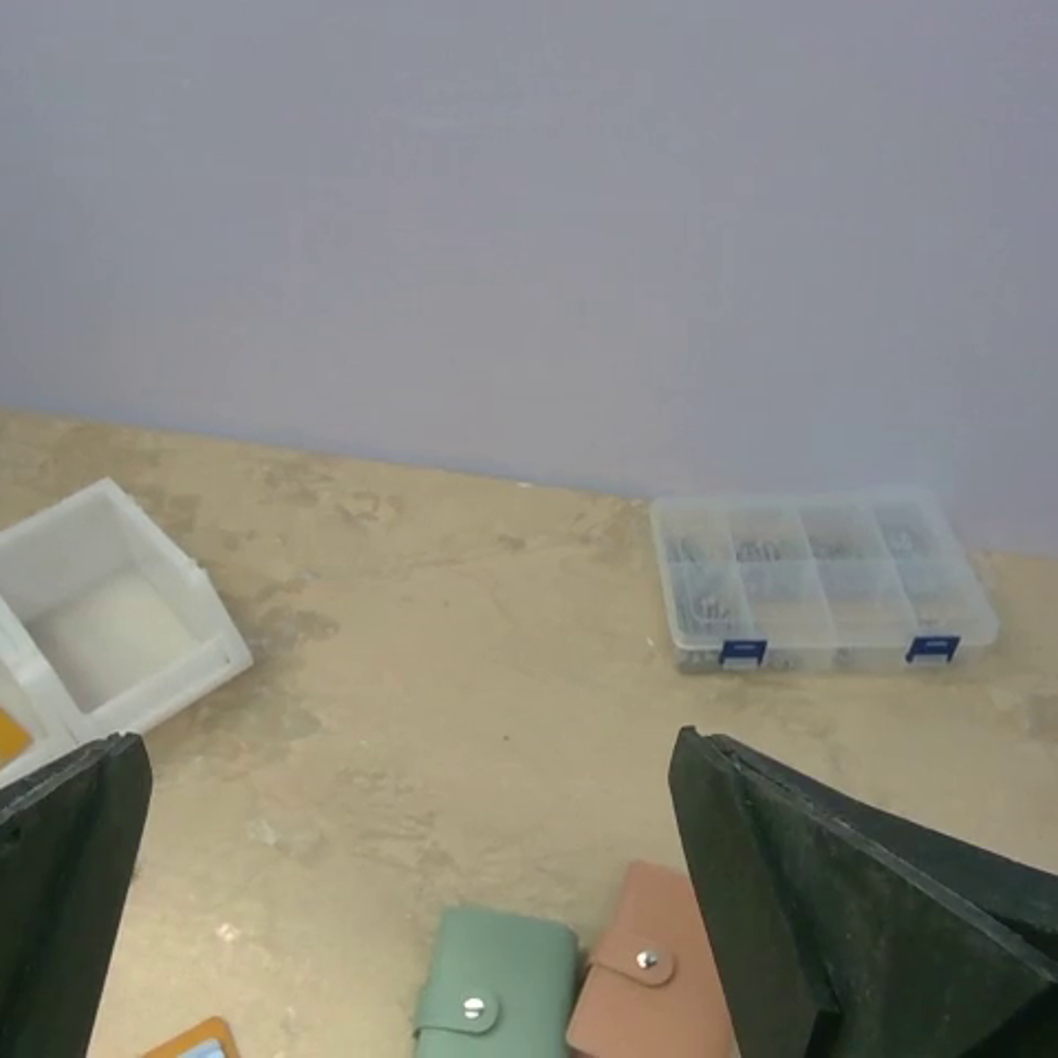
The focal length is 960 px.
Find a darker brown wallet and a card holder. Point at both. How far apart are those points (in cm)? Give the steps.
Darker brown wallet: pixel (649, 1012), depth ≈ 46.2 cm
Card holder: pixel (499, 986), depth ≈ 47.5 cm
Gap across the image ≈ 7.2 cm
Depth gap = 47.5 − 46.2 = 1.3 cm
Distance = √(gap across the image² + depth gap²) = √(7.2² + 1.3²) = 7.3 cm
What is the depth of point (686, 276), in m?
0.626
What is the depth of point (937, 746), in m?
0.584
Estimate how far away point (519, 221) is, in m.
0.635
